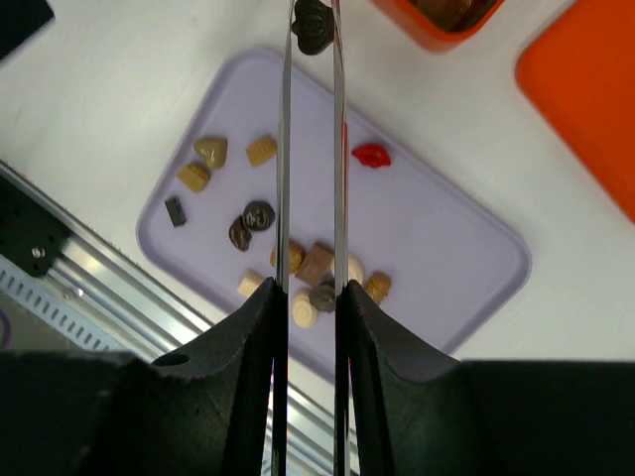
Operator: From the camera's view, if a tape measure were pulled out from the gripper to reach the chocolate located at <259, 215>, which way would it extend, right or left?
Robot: left
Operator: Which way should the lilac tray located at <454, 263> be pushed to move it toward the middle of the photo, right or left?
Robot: left
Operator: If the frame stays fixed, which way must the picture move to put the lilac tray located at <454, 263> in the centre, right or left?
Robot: left
